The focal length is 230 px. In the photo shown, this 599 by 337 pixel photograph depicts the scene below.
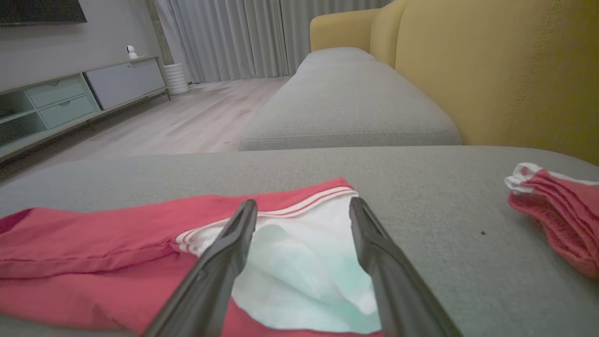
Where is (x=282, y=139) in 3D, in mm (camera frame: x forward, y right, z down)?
(558, -41, -117)

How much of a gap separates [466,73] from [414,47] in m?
0.54

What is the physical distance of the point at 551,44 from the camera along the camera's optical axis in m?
0.35

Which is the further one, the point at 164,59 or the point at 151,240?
the point at 164,59

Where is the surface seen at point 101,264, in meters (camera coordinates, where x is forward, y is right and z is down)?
(0.187, -0.165, 0.064)

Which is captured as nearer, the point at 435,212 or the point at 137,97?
the point at 435,212

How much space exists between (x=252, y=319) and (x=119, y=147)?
1934 millimetres

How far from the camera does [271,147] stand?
1.852 ft

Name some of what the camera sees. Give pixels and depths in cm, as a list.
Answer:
- garment [117,243]: 19.7 cm

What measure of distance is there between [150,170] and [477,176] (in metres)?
0.47

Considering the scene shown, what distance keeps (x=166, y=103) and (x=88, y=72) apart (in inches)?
33.26

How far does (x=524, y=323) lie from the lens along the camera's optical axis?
138 mm

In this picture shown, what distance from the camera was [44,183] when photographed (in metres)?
0.39

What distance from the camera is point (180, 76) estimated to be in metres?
2.92

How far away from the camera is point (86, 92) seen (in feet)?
5.85

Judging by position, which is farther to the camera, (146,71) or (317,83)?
(146,71)

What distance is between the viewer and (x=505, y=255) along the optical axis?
0.583ft

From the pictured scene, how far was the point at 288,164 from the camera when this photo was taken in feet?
1.11
